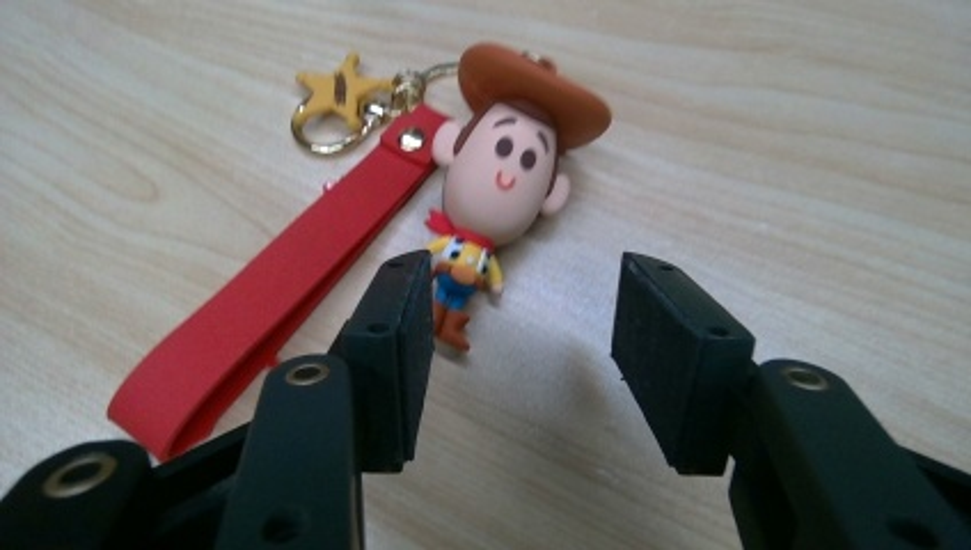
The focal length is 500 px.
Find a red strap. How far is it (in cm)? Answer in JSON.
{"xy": [200, 367], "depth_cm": 10.6}
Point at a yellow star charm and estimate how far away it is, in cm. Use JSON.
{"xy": [342, 88], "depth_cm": 14.8}
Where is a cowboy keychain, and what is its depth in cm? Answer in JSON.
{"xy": [541, 118], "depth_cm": 11.9}
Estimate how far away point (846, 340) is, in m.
0.12
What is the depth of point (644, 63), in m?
0.16
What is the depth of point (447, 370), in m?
0.12
